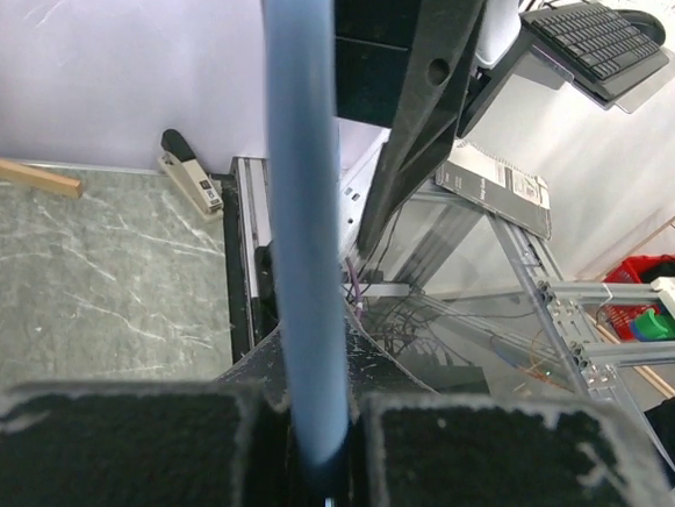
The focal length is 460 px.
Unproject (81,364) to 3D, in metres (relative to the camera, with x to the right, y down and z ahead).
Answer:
(-0.279, 0.121, 0.488)

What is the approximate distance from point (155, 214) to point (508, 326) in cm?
67.3

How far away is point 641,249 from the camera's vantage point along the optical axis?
1907 mm

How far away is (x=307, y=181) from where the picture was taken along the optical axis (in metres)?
0.052

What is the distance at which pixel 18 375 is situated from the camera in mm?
461

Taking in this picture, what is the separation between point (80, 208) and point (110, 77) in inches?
7.17

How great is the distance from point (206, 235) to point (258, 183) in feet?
0.476

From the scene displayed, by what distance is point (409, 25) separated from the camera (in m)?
0.188

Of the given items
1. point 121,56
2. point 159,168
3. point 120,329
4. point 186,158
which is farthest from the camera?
point 159,168

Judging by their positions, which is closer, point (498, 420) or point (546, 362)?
point (498, 420)

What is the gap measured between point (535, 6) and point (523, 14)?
3.91 inches

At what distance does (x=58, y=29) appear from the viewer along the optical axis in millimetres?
538

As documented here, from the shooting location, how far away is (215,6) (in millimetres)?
559

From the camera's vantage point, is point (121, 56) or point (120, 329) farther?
point (121, 56)

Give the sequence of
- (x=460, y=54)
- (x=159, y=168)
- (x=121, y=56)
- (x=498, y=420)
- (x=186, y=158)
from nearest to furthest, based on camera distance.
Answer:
(x=498, y=420) → (x=460, y=54) → (x=121, y=56) → (x=186, y=158) → (x=159, y=168)

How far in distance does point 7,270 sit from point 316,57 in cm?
61.3

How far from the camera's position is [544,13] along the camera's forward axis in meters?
0.580

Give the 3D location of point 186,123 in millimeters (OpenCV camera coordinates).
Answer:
(-230, -197, 684)

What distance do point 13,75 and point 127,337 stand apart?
14.70 inches

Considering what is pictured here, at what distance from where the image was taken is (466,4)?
15.6 centimetres

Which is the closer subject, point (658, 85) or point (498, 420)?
point (498, 420)

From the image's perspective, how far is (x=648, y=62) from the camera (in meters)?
0.633

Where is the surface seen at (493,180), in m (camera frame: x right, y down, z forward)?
(0.324, -0.151, 0.951)
